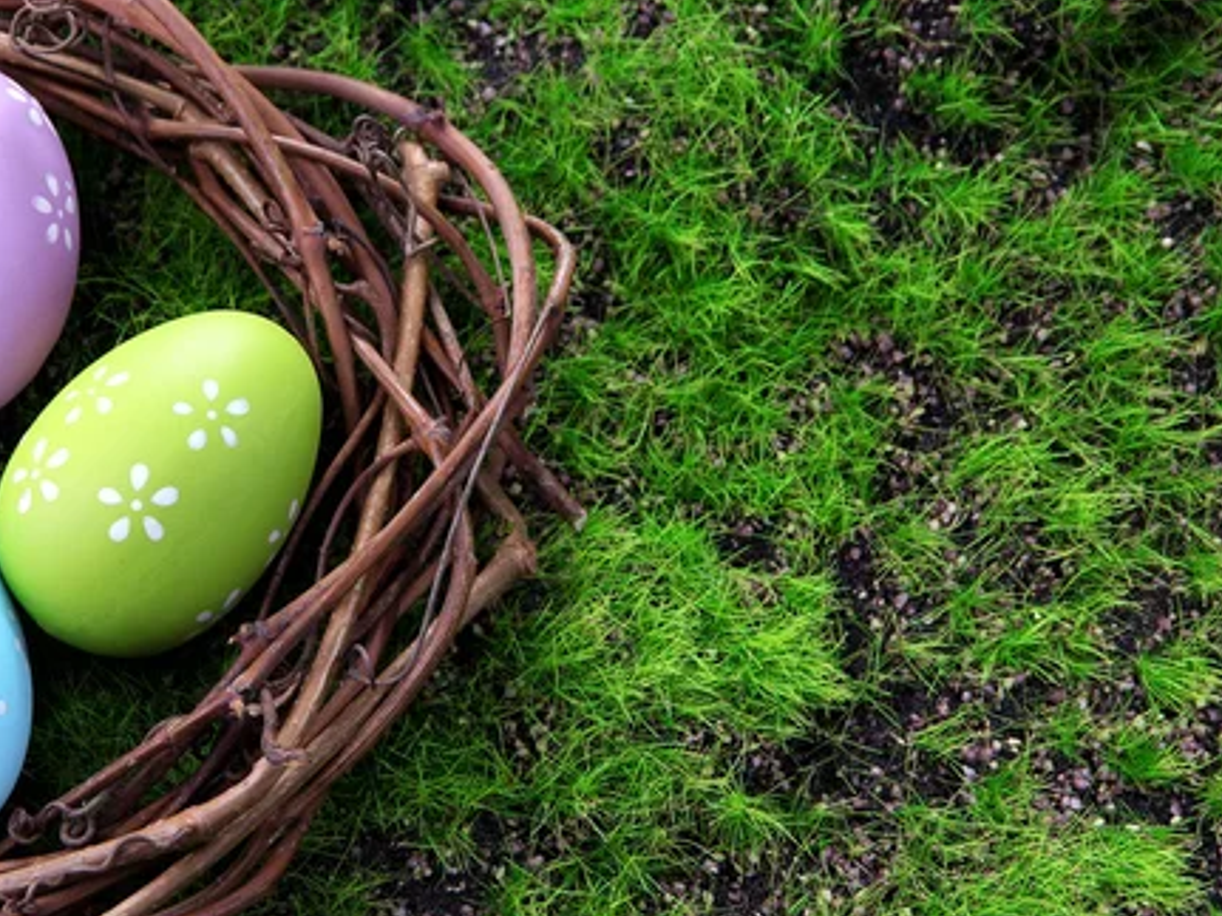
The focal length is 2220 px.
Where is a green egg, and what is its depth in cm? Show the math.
Pixel: (160, 483)
Opposite edges: (41, 625), (287, 333)
Span in pixels = √((287 - 41)² + (625 - 333)²) = 382 px
True span ≈ 6.0 cm
Depth = focal length × true span / span in pixels = 2220 × 6.0 / 382 = 34.9 cm
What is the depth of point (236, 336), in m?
0.347
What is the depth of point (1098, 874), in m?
0.388
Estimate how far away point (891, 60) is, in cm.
39.8
